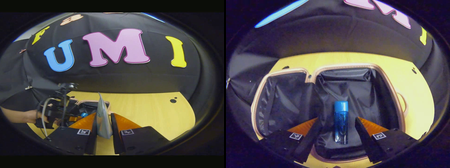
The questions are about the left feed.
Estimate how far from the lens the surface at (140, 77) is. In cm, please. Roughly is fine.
45 cm

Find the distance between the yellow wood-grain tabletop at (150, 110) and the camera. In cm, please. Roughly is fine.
37 cm

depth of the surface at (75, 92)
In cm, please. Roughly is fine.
71 cm

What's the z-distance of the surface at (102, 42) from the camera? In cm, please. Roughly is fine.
33 cm

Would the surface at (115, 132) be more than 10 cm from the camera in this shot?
No

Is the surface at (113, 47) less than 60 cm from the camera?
Yes

